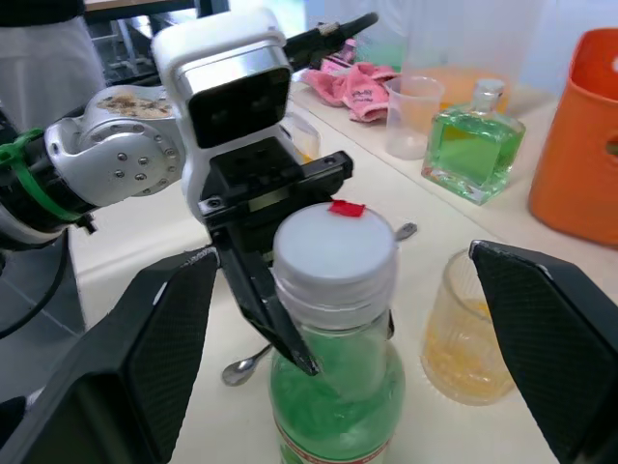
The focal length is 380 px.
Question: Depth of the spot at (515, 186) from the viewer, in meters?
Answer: Approximately 0.476 meters.

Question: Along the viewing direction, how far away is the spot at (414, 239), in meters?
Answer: Approximately 0.404 meters.

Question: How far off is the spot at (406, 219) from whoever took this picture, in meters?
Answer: Approximately 0.429 meters.

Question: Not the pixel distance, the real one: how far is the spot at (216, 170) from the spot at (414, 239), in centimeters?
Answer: Approximately 28.6 centimeters.

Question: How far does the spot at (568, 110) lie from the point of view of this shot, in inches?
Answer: Approximately 13.6 inches.

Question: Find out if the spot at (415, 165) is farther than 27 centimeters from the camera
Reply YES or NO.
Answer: YES.

